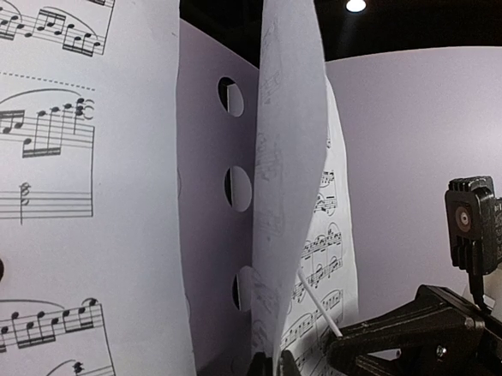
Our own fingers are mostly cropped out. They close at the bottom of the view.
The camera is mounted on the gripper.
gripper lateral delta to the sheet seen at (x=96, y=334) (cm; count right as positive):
-4.6
